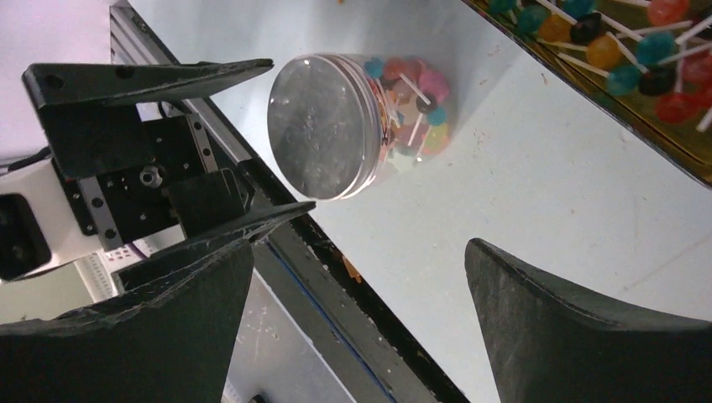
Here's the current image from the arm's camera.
(1) how far is the jar away from the gripper tips
Give it in m. Answer in a sentence.
Solution: It measures 0.070 metres.
(2) Say how far the tool tip is from the round silver lid. Give it in m. Answer in a sentence.
Solution: The fingertips are 0.088 metres from the round silver lid.
